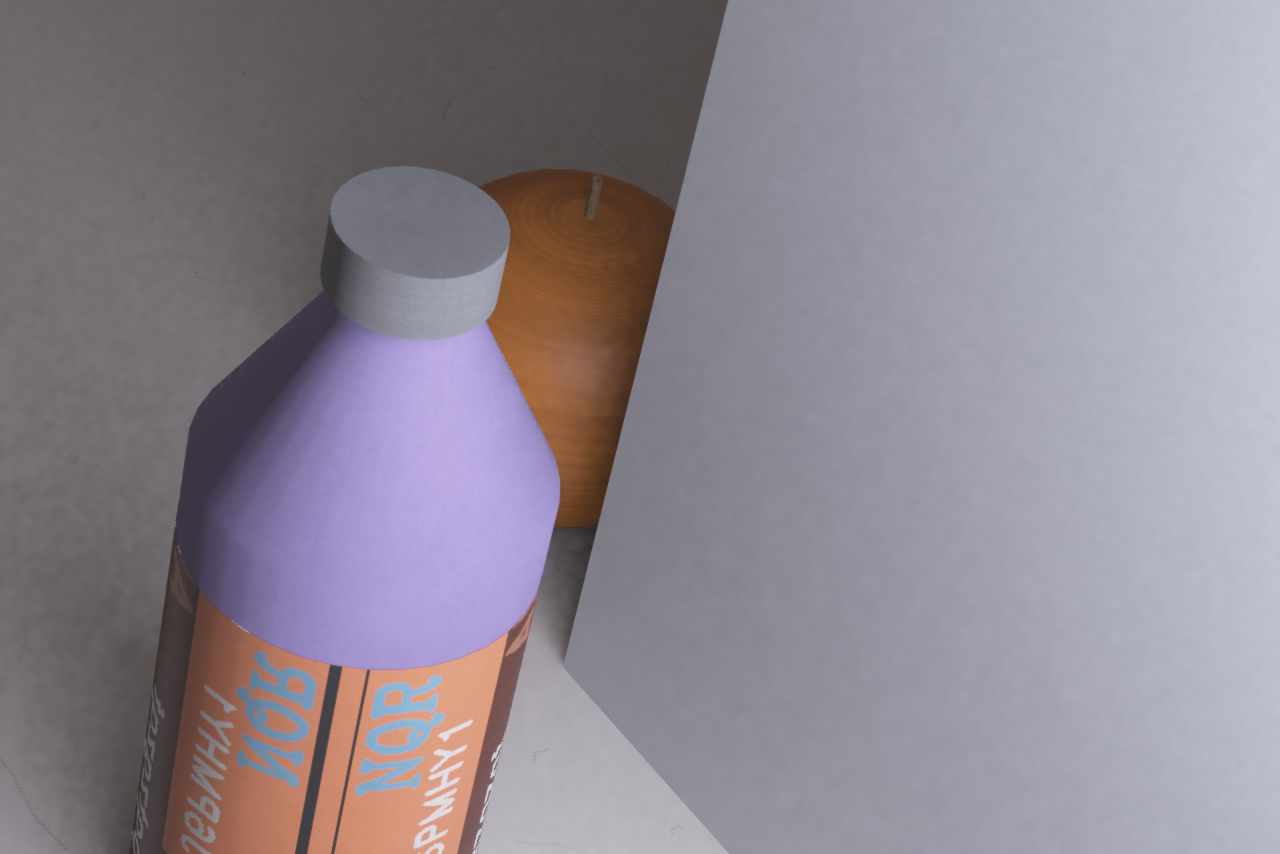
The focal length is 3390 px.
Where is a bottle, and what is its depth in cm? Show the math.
Position in the image: (354, 553)
Edge pixels: (179, 497), (547, 548)
Apparent size = √((547 - 179)² + (548 - 497)²) = 372 px
True size ≈ 6.4 cm
Distance from the camera = focal length · true size / apparent size = 3390 · 6.4 / 372 = 58.3 cm
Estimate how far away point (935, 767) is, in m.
0.644
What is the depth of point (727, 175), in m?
0.645
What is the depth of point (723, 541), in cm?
68.0
